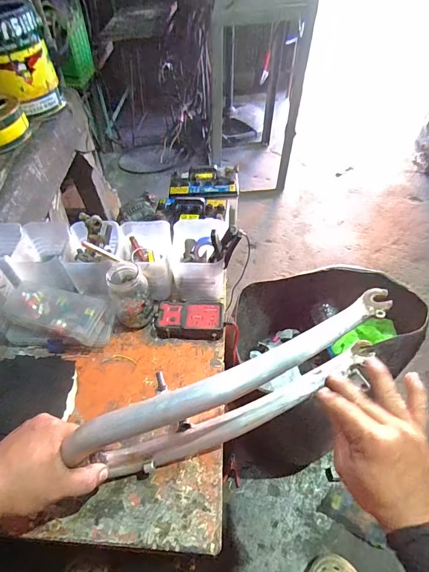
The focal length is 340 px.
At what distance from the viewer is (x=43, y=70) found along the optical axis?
870mm

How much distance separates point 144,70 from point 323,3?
2.749 ft

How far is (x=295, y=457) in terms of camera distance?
33.46 inches

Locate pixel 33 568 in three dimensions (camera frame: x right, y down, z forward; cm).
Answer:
(-36.7, 57.3, 60.6)

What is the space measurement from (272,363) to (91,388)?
29.1 centimetres

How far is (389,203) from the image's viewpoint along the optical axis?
1563 mm

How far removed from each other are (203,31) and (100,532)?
1558mm

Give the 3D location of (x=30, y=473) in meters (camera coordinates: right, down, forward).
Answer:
(-0.186, 0.190, 0.313)

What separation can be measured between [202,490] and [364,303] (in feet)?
0.956

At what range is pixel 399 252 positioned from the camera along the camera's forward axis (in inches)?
53.73

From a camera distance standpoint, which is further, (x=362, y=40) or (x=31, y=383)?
(x=362, y=40)

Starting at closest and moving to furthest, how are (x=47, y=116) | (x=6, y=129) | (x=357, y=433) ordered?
(x=357, y=433) → (x=6, y=129) → (x=47, y=116)

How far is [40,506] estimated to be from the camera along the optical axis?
31.3cm

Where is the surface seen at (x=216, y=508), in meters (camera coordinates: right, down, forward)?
(0.002, 0.268, 0.384)

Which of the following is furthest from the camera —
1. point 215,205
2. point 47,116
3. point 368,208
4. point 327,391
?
point 368,208

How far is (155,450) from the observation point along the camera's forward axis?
15.89 inches

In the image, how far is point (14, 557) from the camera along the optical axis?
572 millimetres

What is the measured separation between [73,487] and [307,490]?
673 millimetres

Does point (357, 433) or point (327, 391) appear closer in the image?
point (357, 433)

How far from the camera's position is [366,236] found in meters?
1.435

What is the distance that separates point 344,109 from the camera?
181.2cm

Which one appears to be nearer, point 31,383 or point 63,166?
point 31,383

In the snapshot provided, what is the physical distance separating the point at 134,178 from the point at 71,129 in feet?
2.669
